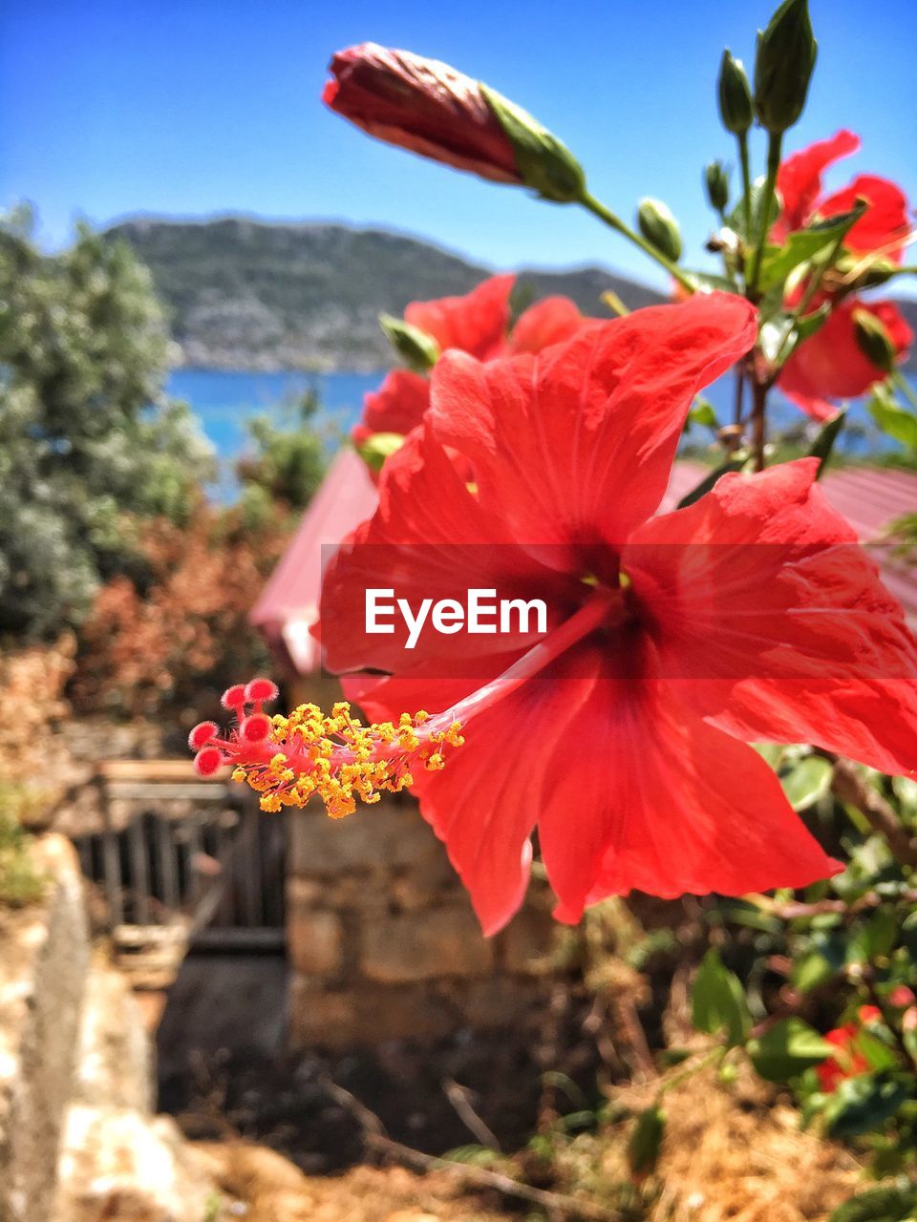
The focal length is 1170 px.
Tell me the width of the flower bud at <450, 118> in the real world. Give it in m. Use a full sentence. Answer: The span of the flower bud at <450, 118> from edge to edge is 0.018m.
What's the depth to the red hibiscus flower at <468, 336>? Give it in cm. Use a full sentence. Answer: The red hibiscus flower at <468, 336> appears at a camera distance of 27.1cm.
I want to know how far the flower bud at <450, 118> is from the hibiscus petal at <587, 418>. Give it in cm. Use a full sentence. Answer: The flower bud at <450, 118> and the hibiscus petal at <587, 418> sit about 7.4cm from each other.
